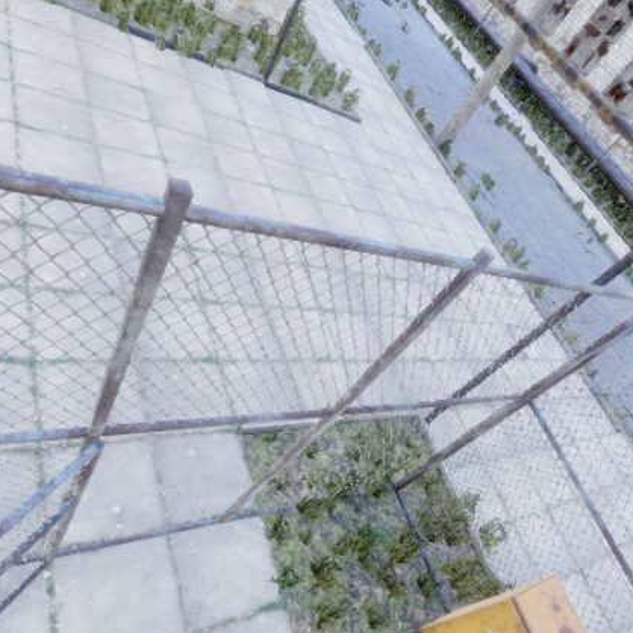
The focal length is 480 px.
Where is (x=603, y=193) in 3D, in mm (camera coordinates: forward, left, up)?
(24246, -14732, 6255)

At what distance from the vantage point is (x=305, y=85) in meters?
13.7

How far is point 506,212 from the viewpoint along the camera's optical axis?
51.5 feet

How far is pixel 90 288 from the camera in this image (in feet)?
20.4

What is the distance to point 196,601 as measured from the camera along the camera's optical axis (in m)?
4.43

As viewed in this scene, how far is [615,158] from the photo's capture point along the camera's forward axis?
1121 inches

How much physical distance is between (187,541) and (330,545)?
5.38ft

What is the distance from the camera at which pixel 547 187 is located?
20387 millimetres

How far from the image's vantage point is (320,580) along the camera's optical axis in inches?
197

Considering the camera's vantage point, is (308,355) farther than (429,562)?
Yes

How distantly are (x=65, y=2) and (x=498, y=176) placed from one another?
13680 mm

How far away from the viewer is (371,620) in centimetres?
496

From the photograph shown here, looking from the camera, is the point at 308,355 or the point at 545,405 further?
the point at 545,405

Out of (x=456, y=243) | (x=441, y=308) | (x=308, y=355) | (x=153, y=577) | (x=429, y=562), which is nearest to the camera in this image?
(x=441, y=308)

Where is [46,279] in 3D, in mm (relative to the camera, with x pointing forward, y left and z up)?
(6022, 3113, 397)

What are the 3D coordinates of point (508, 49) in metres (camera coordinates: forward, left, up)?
(14.12, -5.51, 7.53)

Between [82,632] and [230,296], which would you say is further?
[230,296]

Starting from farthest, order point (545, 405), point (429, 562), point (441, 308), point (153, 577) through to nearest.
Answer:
point (545, 405) > point (429, 562) > point (153, 577) > point (441, 308)

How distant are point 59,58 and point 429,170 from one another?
9.42 metres

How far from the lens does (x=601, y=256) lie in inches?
717

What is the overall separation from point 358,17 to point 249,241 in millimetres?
16365

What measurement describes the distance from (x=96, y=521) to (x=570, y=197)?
2207 cm

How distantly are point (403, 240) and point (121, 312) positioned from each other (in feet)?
21.9
